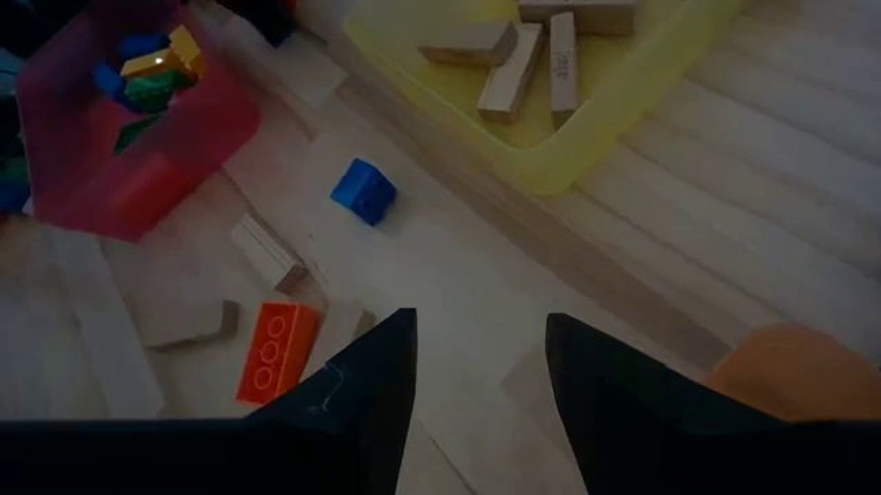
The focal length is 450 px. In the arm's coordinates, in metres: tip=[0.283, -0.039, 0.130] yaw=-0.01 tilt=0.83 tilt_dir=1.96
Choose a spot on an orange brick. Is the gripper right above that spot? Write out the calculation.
Orange brick: at (276, 354)
Where the gripper would land: (571, 380)
Error right in the picture: about -0.172 m
Error up in the picture: about 0.018 m
Picture right, in the arm's axes = (cos(yaw), sin(yaw)) = (cos(-0.01), sin(-0.01)) = (1.000, -0.010)
Picture up, in the arm's axes = (-sin(yaw), cos(yaw)) = (0.010, 1.000)
Move = error right * picture right + error up * picture up = -0.172 * (1.000, -0.010) + 0.018 * (0.010, 1.000) = (-0.172, 0.020) m
Goal = tip + move = (0.283, -0.039) + (-0.172, 0.020) = (0.111, -0.019) m
Length of the move = sqrt((-0.172)^2 + 0.020^2) = 0.173 m
Lined up (within 0.02 m)? 0.173 >= 0.02, so no
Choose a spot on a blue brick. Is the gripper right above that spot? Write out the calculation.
Blue brick: at (361, 189)
Where the gripper would land: (571, 380)
Error right in the picture: about -0.115 m
Error up in the picture: about 0.119 m
Picture right, in the arm's axes = (cos(yaw), sin(yaw)) = (cos(-0.01), sin(-0.01)) = (1.000, -0.010)
Picture up, in the arm's axes = (-sin(yaw), cos(yaw)) = (0.010, 1.000)
Move = error right * picture right + error up * picture up = -0.115 * (1.000, -0.010) + 0.119 * (0.010, 1.000) = (-0.114, 0.120) m
Goal = tip + move = (0.283, -0.039) + (-0.114, 0.120) = (0.169, 0.081) m
Length of the move = sqrt((-0.114)^2 + 0.120^2) = 0.166 m
Lined up (within 0.02 m)? 0.166 >= 0.02, so no
